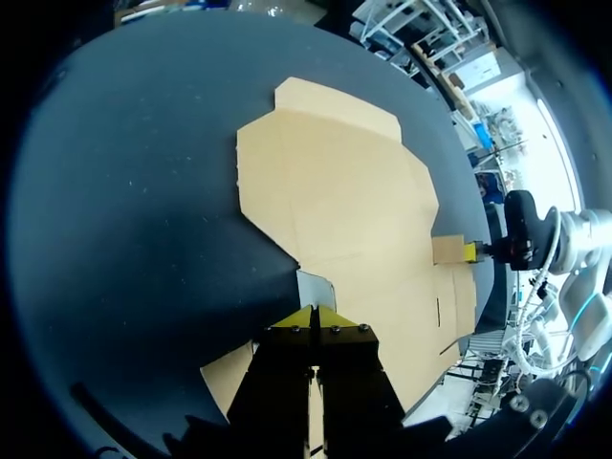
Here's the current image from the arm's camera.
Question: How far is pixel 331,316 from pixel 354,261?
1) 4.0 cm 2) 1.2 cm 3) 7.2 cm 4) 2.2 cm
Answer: 3) 7.2 cm

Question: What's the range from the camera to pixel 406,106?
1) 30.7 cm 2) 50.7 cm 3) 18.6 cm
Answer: 1) 30.7 cm

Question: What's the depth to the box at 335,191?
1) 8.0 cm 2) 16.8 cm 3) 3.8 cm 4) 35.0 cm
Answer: 2) 16.8 cm

